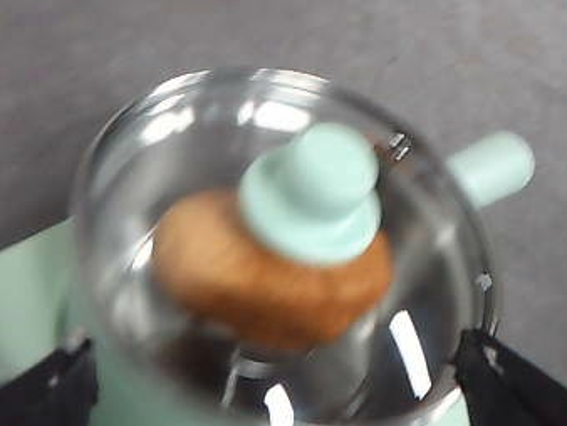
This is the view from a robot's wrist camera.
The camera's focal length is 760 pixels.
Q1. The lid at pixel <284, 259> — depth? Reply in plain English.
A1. Looks like 27.3 cm.

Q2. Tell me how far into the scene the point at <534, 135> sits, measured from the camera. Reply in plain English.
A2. 58.2 cm.

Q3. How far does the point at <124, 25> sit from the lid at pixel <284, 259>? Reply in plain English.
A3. Straight line: 30.9 cm.

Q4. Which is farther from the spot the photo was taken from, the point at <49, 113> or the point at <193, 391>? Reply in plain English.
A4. I think the point at <49, 113>.

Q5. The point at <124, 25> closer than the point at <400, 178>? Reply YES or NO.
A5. NO

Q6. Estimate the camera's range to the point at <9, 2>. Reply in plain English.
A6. Approximately 50.3 cm.

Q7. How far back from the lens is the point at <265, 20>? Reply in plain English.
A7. Looks like 57.0 cm.

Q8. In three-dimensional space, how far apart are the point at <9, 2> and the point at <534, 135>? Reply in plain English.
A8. 39.1 cm

